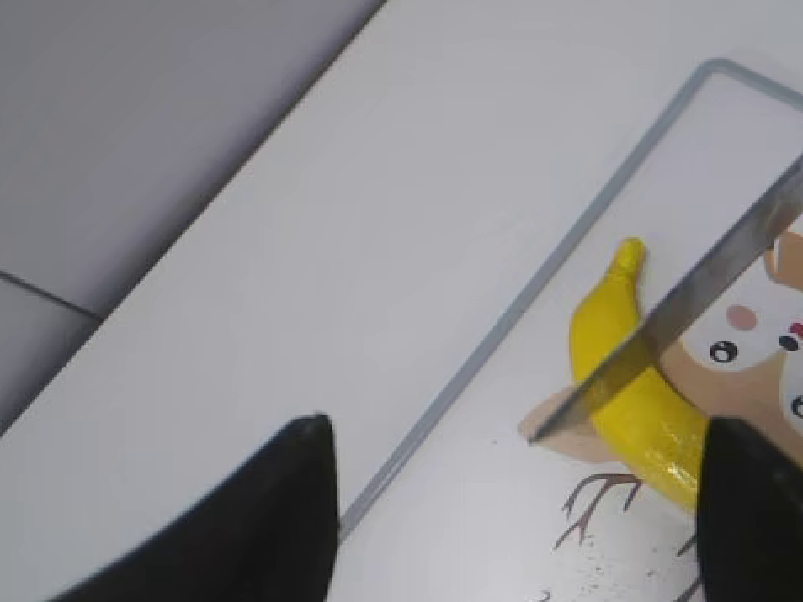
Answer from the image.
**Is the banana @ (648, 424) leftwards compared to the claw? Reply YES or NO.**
NO.

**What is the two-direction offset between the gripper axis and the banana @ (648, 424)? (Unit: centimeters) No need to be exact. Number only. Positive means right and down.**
5, 10

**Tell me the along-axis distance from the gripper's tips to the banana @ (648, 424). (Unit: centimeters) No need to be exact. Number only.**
18

